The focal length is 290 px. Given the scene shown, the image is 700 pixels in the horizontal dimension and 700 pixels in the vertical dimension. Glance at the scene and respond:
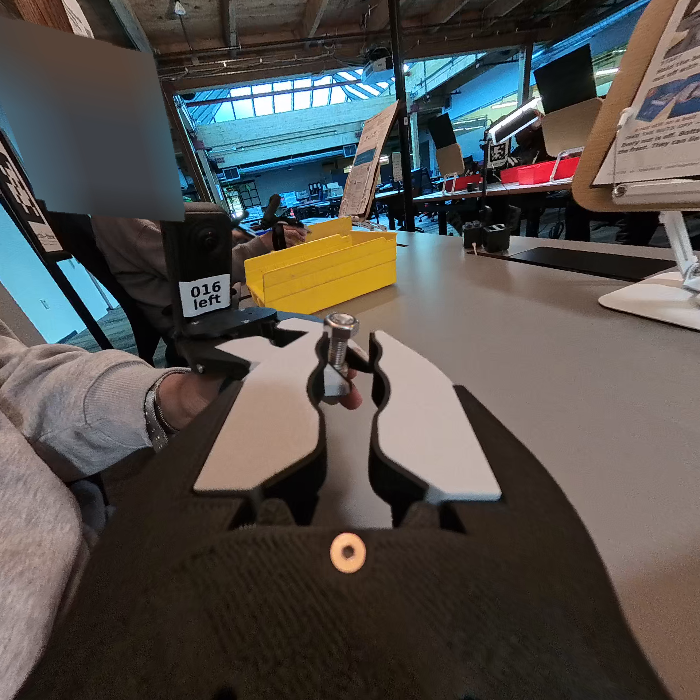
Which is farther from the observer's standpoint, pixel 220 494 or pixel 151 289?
pixel 151 289

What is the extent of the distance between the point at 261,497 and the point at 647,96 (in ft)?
1.662

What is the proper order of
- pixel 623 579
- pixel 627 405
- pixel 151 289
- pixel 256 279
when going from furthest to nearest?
pixel 151 289
pixel 256 279
pixel 627 405
pixel 623 579

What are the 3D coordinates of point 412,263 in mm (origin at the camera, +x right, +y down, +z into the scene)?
(165, -227, 769)

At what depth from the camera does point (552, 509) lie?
62 mm

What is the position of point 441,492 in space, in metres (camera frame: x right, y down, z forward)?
(0.020, 0.031, 0.065)

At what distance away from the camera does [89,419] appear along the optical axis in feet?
0.883

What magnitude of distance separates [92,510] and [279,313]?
0.255 meters

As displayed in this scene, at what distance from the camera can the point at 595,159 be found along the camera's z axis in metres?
0.349

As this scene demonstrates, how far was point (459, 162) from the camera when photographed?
97.82 inches

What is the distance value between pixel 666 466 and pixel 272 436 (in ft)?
0.863

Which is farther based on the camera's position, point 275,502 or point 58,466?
point 58,466

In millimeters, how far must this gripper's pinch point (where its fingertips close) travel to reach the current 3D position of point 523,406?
204

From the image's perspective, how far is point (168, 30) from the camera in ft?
13.704

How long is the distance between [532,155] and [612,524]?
3.093 m

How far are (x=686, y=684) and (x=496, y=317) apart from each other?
1.171 ft

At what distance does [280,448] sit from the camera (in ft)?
0.240

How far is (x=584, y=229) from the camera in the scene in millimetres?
1804

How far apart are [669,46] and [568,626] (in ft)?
1.690

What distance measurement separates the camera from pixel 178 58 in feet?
14.558

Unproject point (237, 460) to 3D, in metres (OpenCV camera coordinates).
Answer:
(-0.027, 0.026, 0.070)

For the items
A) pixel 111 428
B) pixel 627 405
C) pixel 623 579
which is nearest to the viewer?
pixel 623 579

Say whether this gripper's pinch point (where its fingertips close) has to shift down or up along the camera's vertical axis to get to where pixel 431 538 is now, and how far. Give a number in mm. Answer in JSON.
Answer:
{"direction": "down", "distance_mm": 41}

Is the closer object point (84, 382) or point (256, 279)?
point (84, 382)

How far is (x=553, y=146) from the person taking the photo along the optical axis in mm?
1740

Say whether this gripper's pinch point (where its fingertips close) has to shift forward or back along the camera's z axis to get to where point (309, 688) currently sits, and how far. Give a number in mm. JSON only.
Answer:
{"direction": "back", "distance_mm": 108}

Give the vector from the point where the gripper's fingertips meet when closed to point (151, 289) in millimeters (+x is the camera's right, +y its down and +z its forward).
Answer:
(-657, -194, 825)
